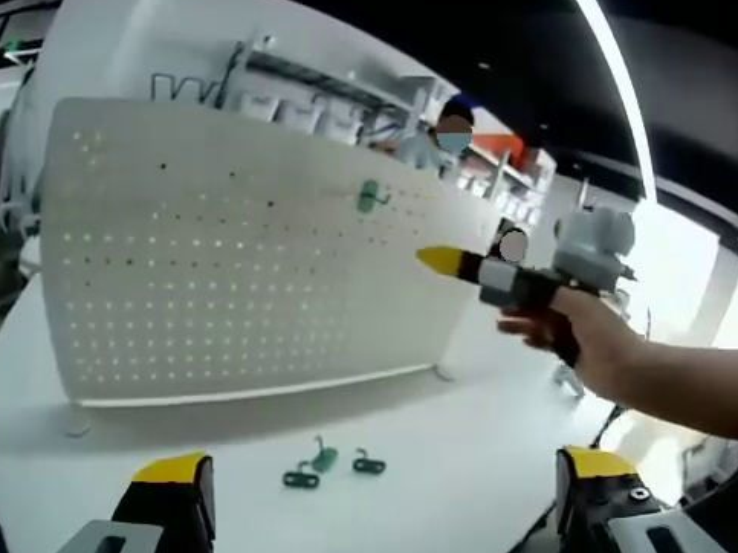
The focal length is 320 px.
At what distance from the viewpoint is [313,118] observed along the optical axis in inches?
83.32

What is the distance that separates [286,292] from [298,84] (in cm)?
267.8

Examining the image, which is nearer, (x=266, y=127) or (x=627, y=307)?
(x=266, y=127)

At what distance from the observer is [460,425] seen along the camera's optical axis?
1.678 ft

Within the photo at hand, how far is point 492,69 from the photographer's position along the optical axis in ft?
8.987

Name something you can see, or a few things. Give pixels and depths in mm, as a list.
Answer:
- green hooks (324,465): 358 mm
- smooth white table (390,544): 267 mm

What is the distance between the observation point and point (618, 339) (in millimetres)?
192

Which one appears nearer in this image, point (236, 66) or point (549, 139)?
point (236, 66)

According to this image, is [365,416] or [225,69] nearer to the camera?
[365,416]

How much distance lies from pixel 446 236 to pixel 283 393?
372 millimetres

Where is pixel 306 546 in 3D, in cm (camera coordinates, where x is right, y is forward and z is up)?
(-6.8, 24.3, -27.2)

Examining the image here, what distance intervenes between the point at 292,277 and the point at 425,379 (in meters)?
0.371

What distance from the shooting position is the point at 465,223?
0.556 meters

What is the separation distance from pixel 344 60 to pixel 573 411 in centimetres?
313.8

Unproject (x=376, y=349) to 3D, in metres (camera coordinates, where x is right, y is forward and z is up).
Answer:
(0.013, 0.560, -0.127)

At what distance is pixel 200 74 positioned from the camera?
77.90 inches

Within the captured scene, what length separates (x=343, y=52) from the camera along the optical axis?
8.252 ft

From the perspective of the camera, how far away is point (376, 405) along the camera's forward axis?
1.673 ft
